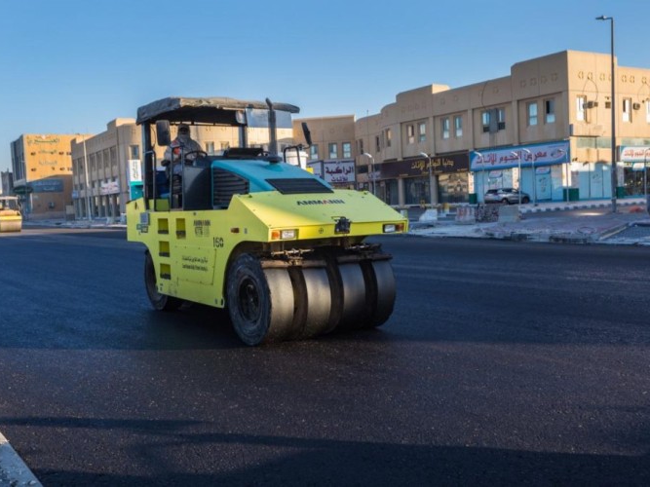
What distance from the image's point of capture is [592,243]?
19.6 meters

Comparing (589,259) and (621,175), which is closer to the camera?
(589,259)

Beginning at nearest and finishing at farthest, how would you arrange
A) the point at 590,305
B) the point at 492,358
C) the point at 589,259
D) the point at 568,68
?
1. the point at 492,358
2. the point at 590,305
3. the point at 589,259
4. the point at 568,68

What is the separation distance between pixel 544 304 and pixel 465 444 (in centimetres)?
531

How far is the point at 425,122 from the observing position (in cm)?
5583

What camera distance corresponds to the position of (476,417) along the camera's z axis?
4525mm

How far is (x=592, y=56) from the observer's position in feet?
149

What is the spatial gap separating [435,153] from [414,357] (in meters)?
50.1

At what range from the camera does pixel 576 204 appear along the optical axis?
135ft

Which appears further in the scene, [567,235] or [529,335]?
[567,235]

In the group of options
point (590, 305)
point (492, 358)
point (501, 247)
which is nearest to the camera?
point (492, 358)

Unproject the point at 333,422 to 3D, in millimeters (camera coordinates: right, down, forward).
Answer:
(59, 1199, 4545)

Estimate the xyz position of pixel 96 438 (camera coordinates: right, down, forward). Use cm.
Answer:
(-150, 128, 442)

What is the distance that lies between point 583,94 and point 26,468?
4671cm

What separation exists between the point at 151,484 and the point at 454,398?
7.45ft

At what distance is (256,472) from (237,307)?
3.36 metres

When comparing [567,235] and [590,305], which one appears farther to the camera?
[567,235]

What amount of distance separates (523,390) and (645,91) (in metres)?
50.1

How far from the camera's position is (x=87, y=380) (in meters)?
5.89

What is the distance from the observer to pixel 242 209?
6.66 metres

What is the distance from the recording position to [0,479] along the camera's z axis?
12.0 feet

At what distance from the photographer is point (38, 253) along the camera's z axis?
22593 mm

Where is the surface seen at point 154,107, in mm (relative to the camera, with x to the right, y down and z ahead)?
(-2235, -1781, 8839)
